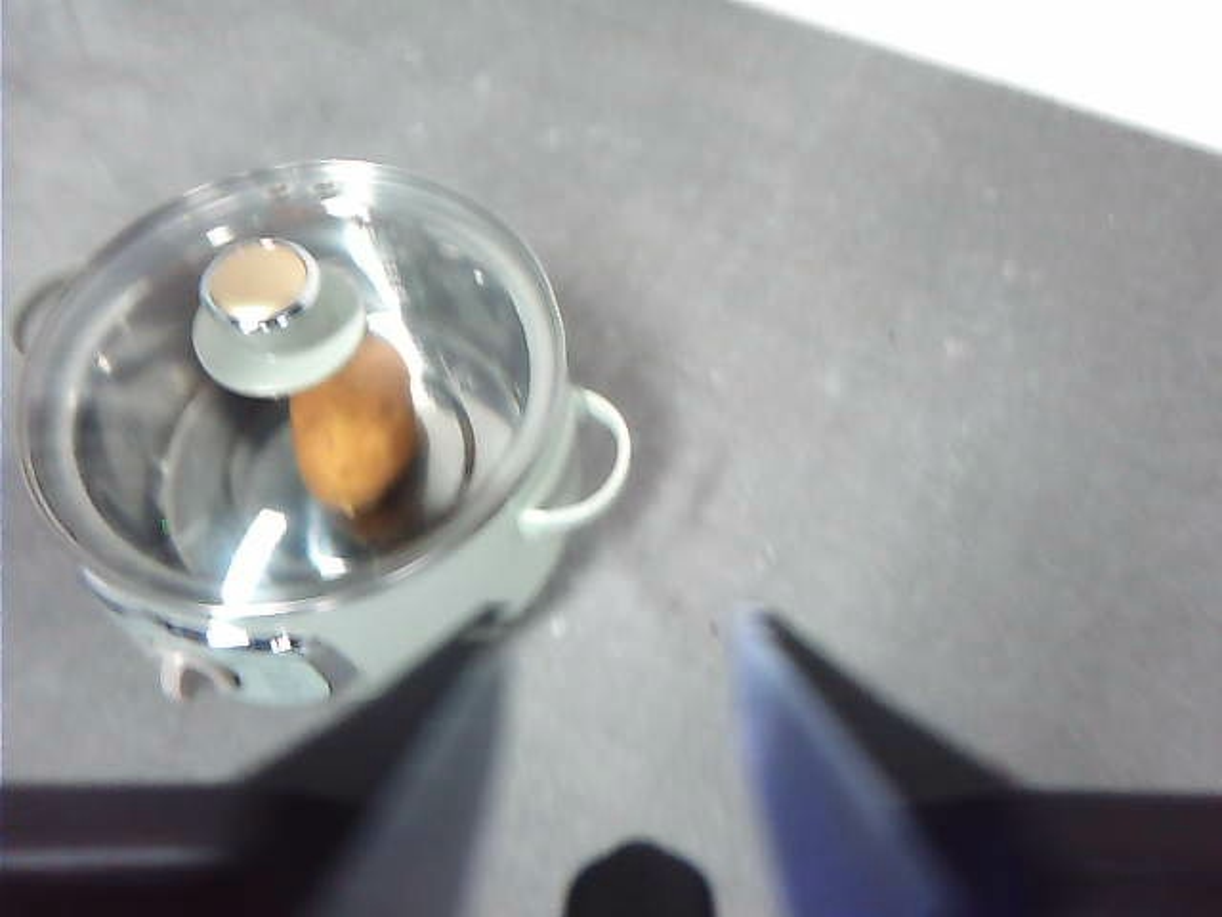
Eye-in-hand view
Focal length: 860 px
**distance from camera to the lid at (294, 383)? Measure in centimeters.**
I'd say 35.2 centimeters.

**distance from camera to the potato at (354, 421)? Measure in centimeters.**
I'd say 41.0 centimeters.

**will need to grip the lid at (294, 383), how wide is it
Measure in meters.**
It measures about 0.237 meters.

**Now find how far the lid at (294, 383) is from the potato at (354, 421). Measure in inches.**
Best guess: 2.4 inches.

